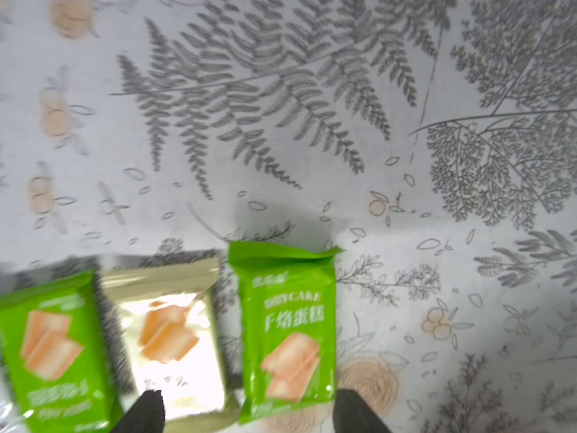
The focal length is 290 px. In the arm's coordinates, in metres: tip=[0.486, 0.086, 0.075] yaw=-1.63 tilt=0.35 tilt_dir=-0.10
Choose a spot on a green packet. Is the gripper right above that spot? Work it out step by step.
Green packet: pixel (288, 331)
Where the gripper would land: (249, 348)
Offset right in the picture ≈ 0.018 m
Offset up in the picture ≈ 0.007 m
Picture right, in the arm's axes = (cos(yaw), sin(yaw)) = (cos(-1.63), sin(-1.63)) = (-0.059, -0.998)
Picture up, in the arm's axes = (-sin(yaw), cos(yaw)) = (0.998, -0.059)
Move = offset right * picture right + offset up * picture up = 0.018 * (-0.059, -0.998) + 0.007 * (0.998, -0.059) = (0.006, -0.018) m
New position = tip + move = (0.486, 0.086) + (0.006, -0.018) = (0.492, 0.068) m
Distance to move = sqrt(0.006^2 + (-0.018)^2) = 0.019 m
Lined up (within 0.02 m)? 0.019 < 0.02, so yes
